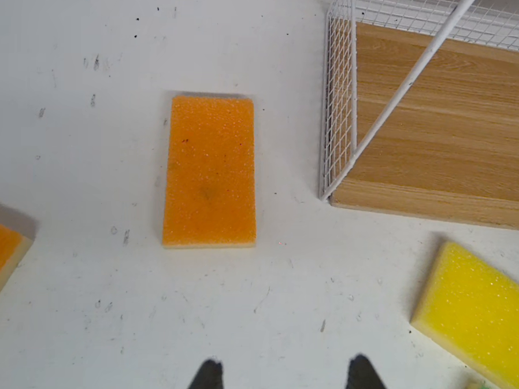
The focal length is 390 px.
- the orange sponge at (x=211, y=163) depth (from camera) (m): 0.306
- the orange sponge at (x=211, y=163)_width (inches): 2.6
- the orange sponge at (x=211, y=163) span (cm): 11.6
